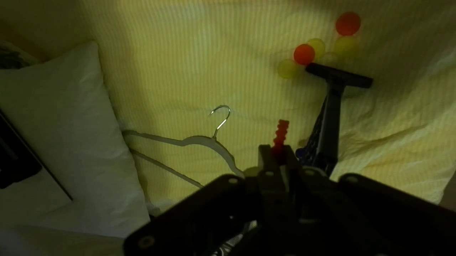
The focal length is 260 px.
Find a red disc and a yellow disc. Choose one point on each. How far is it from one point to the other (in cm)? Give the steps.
Red disc: pixel (349, 20), depth ≈ 36.3 cm
Yellow disc: pixel (287, 68), depth ≈ 42.3 cm
Offset in the image plane ≈ 8.9 cm
Depth offset = 42.3 - 36.3 = 6.0 cm
Total distance = sqrt(offset in the image plane^2 + depth offset^2) = sqrt(8.9^2 + 6.0^2) = 10.7 cm
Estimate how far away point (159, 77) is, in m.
0.50
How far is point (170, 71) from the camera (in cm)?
48.3
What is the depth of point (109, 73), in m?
0.53
